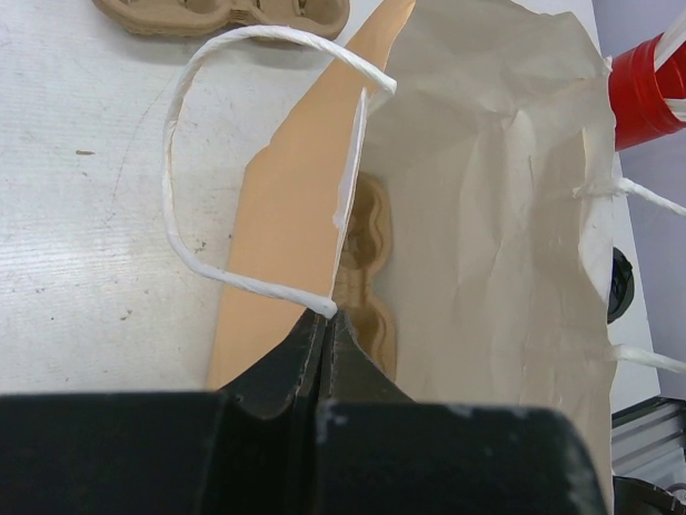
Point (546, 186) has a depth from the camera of 9in.
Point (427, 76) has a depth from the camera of 10in.
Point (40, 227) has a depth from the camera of 13in.
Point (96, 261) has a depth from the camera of 13in.
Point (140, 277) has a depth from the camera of 14in.
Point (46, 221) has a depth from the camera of 13in.
